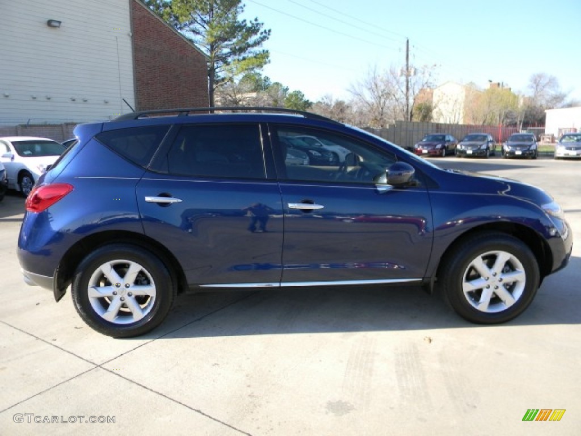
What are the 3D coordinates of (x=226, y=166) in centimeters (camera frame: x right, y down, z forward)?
(-51, -41, 359)

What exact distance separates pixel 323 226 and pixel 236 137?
1014 millimetres

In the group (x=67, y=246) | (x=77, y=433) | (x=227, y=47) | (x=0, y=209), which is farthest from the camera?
(x=227, y=47)

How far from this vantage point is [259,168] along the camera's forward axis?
3.57 meters

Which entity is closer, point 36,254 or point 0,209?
point 36,254

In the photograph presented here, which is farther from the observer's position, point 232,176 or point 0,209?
point 0,209

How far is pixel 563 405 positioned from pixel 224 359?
2210 mm

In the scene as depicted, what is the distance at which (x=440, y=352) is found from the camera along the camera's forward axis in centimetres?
335

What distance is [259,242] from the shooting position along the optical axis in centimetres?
350

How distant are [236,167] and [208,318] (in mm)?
1393

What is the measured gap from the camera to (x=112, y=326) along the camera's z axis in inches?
141

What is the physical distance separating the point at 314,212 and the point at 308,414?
1455 mm

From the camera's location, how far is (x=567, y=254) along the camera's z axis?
3828 mm

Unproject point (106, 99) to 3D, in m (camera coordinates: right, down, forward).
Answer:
(-8.12, -5.26, 19.91)

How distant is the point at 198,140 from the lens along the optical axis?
11.9ft

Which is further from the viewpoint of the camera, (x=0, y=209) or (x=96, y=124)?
(x=0, y=209)

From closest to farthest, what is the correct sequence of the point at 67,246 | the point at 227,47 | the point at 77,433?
the point at 77,433
the point at 67,246
the point at 227,47

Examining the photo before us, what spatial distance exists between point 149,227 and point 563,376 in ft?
10.2

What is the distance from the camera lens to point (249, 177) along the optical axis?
3543 millimetres

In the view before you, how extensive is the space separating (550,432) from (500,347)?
97 centimetres

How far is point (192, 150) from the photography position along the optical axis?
3.61m

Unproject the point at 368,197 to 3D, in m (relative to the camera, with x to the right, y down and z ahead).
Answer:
(0.61, -0.16, 3.53)

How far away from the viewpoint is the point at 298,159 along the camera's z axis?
3643 millimetres
